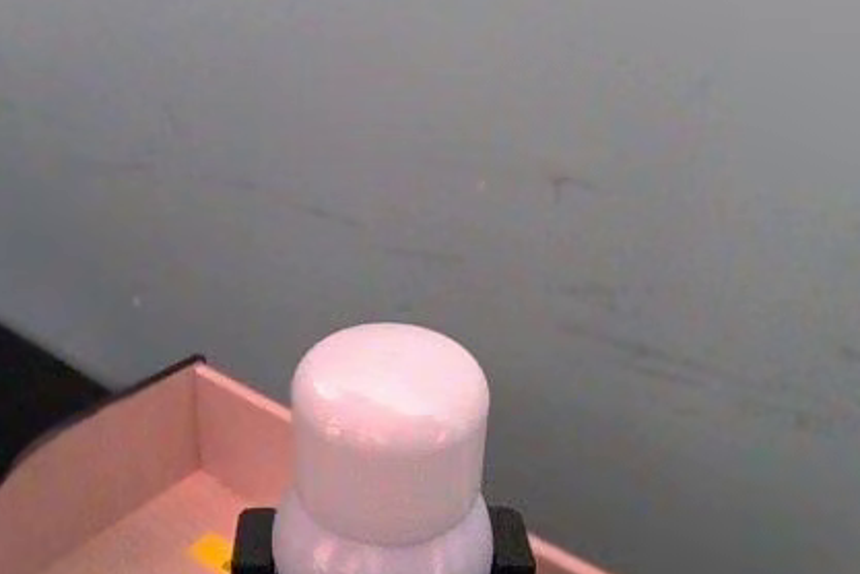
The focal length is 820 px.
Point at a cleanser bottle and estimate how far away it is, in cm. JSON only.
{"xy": [380, 529], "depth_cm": 13.3}
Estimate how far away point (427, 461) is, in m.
0.128
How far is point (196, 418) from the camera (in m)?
0.350
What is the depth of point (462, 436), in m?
0.130
